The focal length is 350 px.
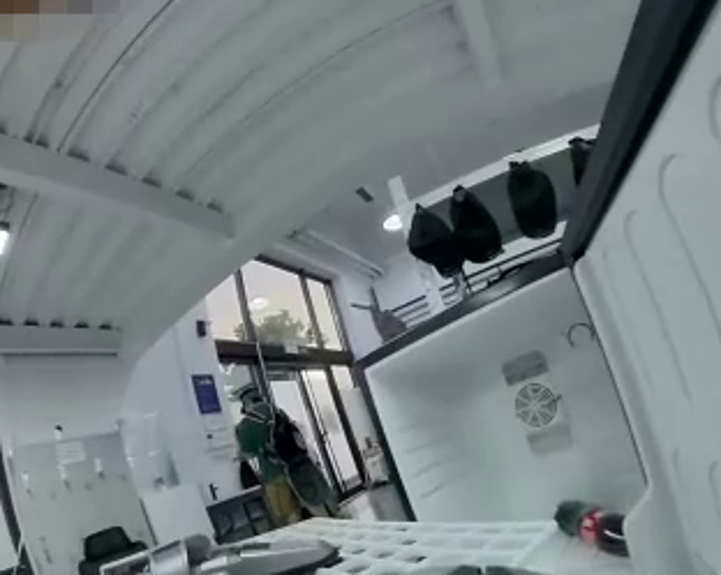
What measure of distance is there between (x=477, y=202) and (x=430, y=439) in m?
0.859

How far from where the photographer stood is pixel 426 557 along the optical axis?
18.0 centimetres

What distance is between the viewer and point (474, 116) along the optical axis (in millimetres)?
2194

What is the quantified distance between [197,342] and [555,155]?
4274 mm

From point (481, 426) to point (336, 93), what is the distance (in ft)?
6.598

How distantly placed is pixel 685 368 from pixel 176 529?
3.465 meters

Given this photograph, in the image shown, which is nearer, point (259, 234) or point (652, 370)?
point (652, 370)

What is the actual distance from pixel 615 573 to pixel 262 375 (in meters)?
4.994

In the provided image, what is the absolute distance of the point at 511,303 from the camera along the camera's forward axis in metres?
0.424

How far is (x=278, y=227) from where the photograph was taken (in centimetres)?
274.6

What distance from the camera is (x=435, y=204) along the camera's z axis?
4.164 ft

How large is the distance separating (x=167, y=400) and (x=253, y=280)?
243.3 centimetres

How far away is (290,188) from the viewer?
260.2cm

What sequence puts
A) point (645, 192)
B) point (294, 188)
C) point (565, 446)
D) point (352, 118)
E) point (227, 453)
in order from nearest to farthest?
point (645, 192)
point (565, 446)
point (352, 118)
point (294, 188)
point (227, 453)

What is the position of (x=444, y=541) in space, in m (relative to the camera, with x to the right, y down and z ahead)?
(0.049, 0.174, 0.195)

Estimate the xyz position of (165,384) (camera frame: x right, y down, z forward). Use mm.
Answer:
(-2126, 905, 3667)

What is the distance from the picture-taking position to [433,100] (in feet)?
6.952

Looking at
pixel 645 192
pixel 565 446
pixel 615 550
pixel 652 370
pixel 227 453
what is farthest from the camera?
pixel 227 453

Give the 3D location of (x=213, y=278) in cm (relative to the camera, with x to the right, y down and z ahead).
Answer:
(-120.5, -10.6, 302.2)

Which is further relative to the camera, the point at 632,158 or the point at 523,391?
the point at 523,391

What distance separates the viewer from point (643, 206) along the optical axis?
0.543 ft

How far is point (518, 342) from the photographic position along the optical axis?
592 mm

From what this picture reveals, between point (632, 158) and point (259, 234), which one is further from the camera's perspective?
point (259, 234)
